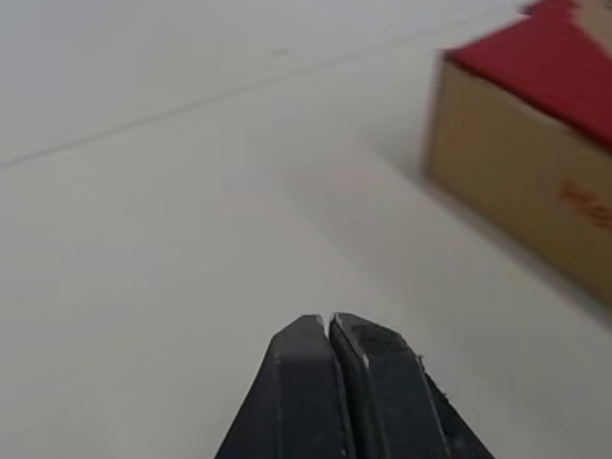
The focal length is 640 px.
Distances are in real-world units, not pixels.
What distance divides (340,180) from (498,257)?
0.051 meters

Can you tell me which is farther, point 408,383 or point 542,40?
point 542,40

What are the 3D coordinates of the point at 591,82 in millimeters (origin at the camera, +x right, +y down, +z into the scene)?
(69, -36, 163)

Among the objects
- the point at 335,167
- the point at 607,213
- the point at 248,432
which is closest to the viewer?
the point at 248,432

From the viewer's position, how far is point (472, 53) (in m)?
0.176

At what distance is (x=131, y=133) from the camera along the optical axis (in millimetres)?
198

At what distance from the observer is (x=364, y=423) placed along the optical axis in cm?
6.6

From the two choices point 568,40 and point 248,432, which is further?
point 568,40

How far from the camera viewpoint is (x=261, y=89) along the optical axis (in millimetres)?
217

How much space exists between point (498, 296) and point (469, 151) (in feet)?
0.137

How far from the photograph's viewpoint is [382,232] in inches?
7.37

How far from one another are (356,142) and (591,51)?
0.070 m

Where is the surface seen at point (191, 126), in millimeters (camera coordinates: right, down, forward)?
(-36, -32, 203)

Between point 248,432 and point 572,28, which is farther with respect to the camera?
point 572,28

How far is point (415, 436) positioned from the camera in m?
0.064

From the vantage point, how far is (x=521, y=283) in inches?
7.09

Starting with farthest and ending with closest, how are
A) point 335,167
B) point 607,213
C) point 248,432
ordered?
1. point 335,167
2. point 607,213
3. point 248,432

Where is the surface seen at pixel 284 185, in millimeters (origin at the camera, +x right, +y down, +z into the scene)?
(-6, -13, 193)

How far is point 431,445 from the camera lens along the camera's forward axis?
64mm

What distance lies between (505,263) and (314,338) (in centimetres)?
11.8

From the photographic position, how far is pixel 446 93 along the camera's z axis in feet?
0.602

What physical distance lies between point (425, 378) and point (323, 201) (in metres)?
0.122

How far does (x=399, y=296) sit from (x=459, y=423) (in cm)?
10.7
